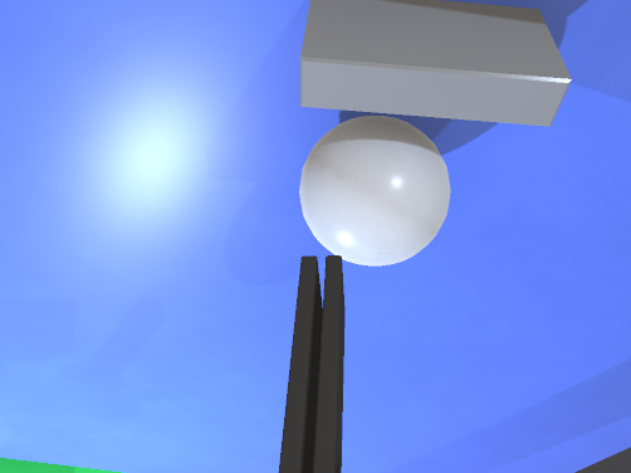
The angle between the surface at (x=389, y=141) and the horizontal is 83°.
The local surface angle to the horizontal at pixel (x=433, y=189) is 62°.
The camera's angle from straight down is 51°.
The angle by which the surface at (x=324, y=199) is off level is 51°.
